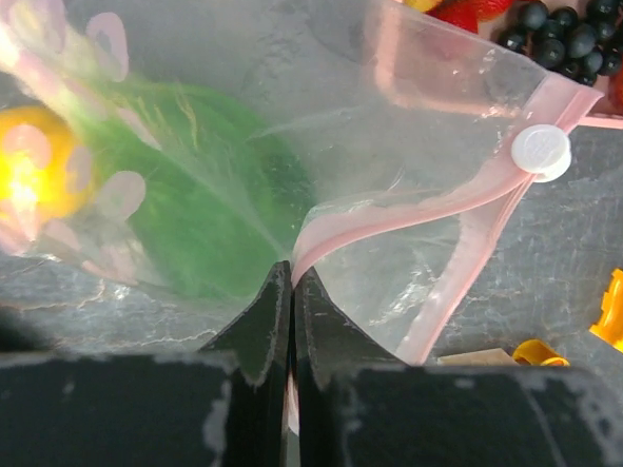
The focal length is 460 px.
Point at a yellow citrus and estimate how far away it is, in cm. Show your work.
Position in the image: (24, 179)
Opposite edges: (4, 110), (49, 219)
Size in pixels = √((49 - 4)² + (219 - 110)²) = 118 px
True size ≈ 7.4 cm
Distance from the camera = focal length · true size / size in pixels = 460 · 7.4 / 118 = 28.8 cm
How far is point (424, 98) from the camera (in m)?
0.296
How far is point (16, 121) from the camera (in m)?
0.287
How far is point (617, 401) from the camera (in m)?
0.471
